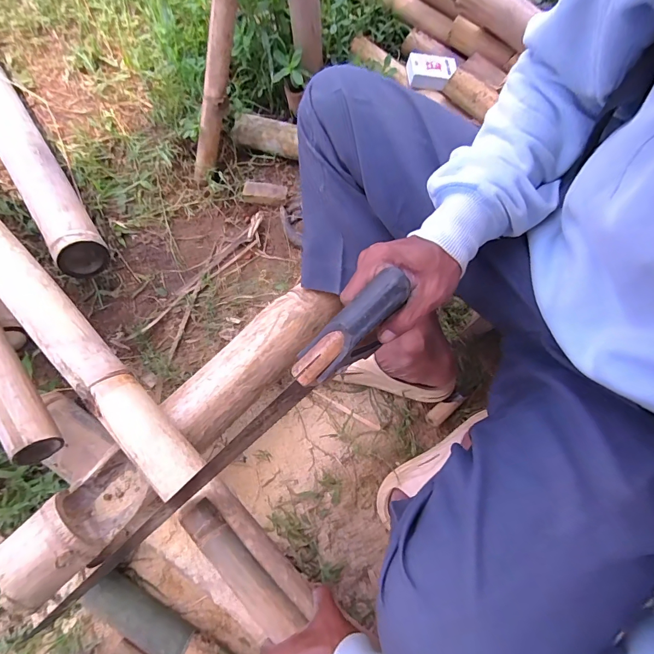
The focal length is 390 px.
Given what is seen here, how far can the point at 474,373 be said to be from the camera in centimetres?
69.8

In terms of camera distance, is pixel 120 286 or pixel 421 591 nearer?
pixel 421 591

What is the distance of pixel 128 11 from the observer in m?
0.82

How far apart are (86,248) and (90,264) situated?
1.16 inches

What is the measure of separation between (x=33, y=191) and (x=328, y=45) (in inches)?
24.55

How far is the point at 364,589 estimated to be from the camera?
580 mm

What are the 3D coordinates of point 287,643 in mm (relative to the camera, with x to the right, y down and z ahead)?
(-36, 296, 364)

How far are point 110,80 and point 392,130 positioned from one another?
69.8 centimetres

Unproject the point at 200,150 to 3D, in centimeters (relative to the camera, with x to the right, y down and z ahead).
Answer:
(-24.3, -34.0, 75.3)

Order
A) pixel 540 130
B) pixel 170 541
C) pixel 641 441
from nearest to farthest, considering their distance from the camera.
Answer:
1. pixel 641 441
2. pixel 540 130
3. pixel 170 541

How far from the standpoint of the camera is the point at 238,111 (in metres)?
0.79

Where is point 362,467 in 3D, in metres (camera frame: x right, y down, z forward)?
(0.057, 0.226, 0.627)

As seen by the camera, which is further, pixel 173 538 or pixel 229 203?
pixel 229 203

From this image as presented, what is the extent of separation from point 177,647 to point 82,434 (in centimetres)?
31.9

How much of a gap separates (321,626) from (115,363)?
0.37 meters

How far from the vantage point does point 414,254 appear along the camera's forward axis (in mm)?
331

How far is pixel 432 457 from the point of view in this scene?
601mm

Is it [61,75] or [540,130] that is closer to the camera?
[540,130]

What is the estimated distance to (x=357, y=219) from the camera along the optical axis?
491 millimetres

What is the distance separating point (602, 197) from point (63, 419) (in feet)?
2.36

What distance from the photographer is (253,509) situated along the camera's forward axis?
0.61 m

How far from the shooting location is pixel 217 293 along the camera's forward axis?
75.3cm

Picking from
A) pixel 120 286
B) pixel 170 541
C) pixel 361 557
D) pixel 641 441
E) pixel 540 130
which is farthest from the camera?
pixel 120 286
